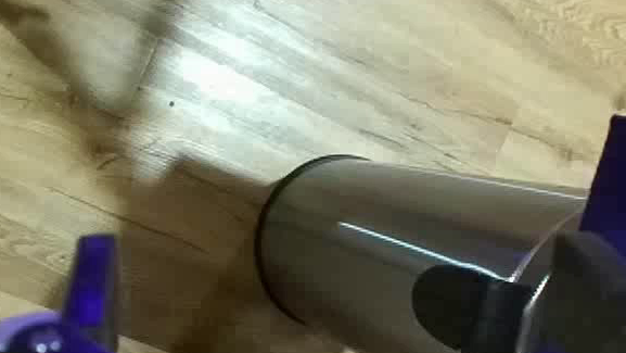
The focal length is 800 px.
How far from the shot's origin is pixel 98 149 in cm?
122.3

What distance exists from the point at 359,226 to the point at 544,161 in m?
0.647

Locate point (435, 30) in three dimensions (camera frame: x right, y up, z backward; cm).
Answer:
(21.2, 25.8, -147.1)

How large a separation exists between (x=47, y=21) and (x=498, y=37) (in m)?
0.817

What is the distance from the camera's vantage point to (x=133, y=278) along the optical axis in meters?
1.254

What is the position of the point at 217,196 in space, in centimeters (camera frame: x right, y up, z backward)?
(-15.9, -3.2, -131.1)

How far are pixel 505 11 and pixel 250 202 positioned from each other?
598 mm

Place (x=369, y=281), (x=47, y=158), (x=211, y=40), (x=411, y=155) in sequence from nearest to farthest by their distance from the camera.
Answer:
(x=369, y=281) → (x=47, y=158) → (x=211, y=40) → (x=411, y=155)

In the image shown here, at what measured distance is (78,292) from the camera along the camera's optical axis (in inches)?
5.01

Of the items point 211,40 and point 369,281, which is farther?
point 211,40

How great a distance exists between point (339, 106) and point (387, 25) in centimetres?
16.9

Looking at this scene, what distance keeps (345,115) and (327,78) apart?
0.073m

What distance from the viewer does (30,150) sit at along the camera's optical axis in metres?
1.178

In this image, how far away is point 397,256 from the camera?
3.188 ft

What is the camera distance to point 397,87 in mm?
1447

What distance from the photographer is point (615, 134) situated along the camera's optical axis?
0.754 meters

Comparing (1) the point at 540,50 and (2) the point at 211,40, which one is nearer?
(2) the point at 211,40

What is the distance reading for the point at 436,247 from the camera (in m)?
0.914

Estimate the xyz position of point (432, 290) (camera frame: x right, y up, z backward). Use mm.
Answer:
(115, -113, -811)

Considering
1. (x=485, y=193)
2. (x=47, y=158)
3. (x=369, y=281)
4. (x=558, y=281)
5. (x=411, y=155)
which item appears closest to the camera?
(x=558, y=281)

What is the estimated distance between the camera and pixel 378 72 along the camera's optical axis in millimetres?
1429

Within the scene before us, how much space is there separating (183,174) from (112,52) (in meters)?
0.227
